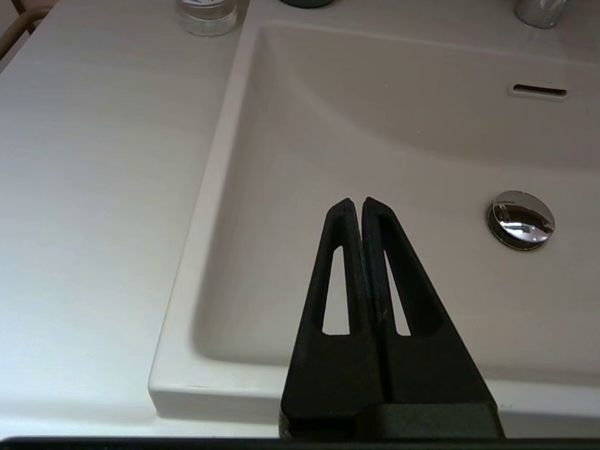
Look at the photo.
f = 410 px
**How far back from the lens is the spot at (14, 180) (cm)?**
35.6 centimeters

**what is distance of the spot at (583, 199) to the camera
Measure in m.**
0.434 meters

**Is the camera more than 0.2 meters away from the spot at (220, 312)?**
yes

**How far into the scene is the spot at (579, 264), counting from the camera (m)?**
0.400 meters

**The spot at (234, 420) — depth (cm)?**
25.3 centimeters

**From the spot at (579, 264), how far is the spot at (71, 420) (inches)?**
18.2 inches

